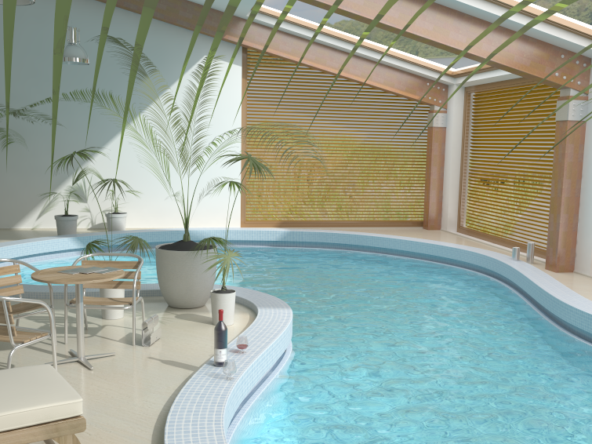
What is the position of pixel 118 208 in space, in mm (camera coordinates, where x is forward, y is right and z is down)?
(13921, -3508, -266)

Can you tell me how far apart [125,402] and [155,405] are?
22 cm

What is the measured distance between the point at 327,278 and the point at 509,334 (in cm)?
362

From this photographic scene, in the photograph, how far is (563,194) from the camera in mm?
9920

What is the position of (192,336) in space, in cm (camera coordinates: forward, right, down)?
(640, -95, 105)

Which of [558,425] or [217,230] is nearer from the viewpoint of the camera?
[558,425]

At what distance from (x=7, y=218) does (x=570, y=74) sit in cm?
1033

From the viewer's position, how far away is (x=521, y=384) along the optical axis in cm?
596

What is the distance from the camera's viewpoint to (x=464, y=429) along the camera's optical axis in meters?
4.99

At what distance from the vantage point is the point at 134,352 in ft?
19.3

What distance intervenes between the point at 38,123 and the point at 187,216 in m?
7.23

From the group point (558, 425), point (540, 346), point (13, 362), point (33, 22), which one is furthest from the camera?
point (33, 22)

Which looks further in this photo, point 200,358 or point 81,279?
point 200,358

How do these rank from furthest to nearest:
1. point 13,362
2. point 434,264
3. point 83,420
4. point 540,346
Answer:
point 434,264 → point 540,346 → point 13,362 → point 83,420

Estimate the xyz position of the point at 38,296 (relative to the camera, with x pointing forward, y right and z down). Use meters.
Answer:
(7.79, -2.85, 0.83)

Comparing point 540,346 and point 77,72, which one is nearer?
point 540,346

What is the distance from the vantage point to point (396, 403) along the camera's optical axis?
5482 millimetres

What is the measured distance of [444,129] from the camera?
48.3ft

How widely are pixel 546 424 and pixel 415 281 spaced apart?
5478 millimetres

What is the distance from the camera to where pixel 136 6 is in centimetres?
1326

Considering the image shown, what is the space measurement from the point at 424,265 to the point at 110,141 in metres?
6.53

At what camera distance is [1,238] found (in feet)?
40.7

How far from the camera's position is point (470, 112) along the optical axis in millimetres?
14433
